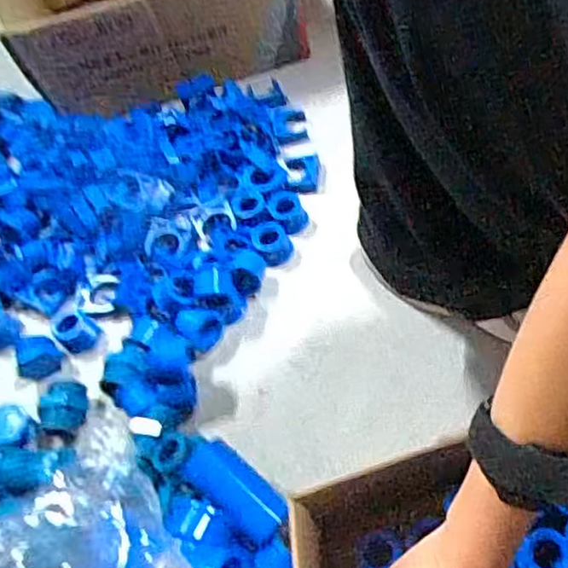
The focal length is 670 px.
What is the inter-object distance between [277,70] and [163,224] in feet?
0.813

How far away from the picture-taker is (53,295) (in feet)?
2.258

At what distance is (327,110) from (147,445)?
0.413 metres

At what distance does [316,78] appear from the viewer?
2.615 ft

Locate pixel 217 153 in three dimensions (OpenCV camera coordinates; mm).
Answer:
(-60, -130, 716)

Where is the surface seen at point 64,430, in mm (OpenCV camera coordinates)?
(-174, 123, 594)

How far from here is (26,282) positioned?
0.690 meters

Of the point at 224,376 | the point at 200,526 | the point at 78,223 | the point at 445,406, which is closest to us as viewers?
the point at 200,526

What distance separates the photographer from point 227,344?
63.0cm

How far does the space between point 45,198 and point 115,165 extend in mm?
75

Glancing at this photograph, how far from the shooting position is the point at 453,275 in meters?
0.431

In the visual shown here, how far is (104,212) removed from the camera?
67.6 centimetres

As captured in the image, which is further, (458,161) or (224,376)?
(224,376)

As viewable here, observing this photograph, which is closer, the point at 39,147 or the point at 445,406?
the point at 445,406

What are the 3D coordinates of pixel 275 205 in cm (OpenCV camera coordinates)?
(-0.3, -7.5, 67.2)

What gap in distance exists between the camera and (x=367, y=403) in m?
0.583

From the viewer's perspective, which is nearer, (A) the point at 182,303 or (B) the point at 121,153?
(A) the point at 182,303

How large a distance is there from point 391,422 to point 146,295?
0.253 m

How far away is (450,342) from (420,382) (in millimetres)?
45

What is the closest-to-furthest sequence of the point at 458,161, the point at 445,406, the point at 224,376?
1. the point at 458,161
2. the point at 445,406
3. the point at 224,376

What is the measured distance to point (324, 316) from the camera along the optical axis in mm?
629

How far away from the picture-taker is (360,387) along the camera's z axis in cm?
59.1

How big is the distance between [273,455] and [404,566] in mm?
235
